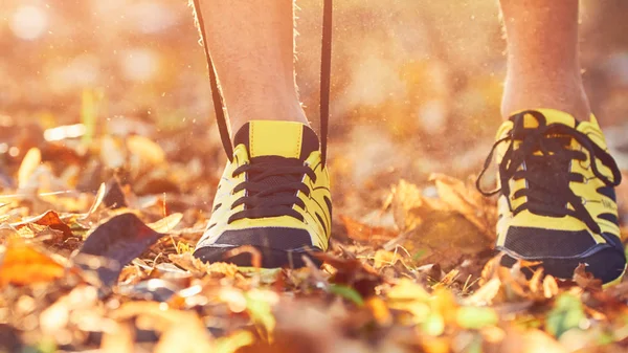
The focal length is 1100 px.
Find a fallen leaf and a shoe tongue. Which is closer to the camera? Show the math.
Fallen leaf: at (118, 243), depth ≈ 73.4 cm
Shoe tongue: at (277, 139), depth ≈ 93.2 cm
Comparison: 73.4 < 93.2
Closer to the camera: fallen leaf
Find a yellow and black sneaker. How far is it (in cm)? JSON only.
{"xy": [557, 195], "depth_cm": 94.8}
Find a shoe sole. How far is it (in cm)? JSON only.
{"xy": [264, 255], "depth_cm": 84.4}
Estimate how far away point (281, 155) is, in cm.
93.4
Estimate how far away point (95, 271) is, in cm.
70.3
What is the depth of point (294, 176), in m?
0.929
